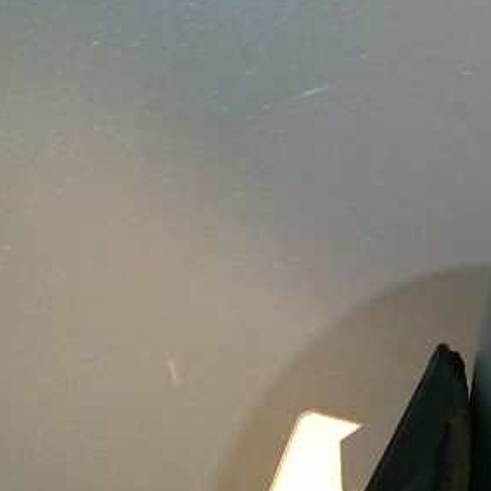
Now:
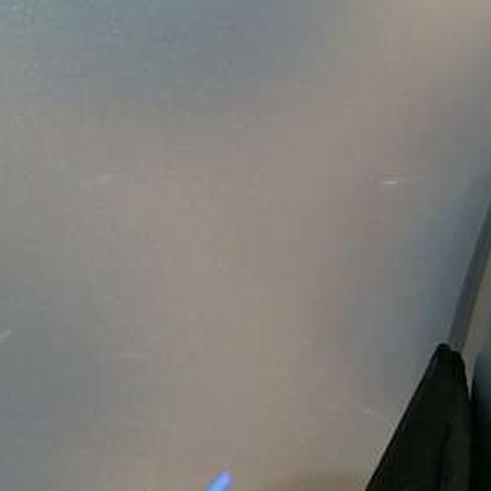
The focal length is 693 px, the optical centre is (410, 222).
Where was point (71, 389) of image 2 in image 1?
out of view
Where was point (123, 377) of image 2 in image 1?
out of view
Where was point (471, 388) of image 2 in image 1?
on the gripper
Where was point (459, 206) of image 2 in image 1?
out of view
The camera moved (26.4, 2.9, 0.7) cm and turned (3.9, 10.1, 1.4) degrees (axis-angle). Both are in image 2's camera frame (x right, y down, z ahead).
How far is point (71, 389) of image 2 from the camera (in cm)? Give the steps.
In image 1: out of view, so can't triangulate
Depth by eye ≈ 36.6 cm
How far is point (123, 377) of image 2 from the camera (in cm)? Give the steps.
In image 1: out of view, so can't triangulate
Depth by eye ≈ 38.0 cm
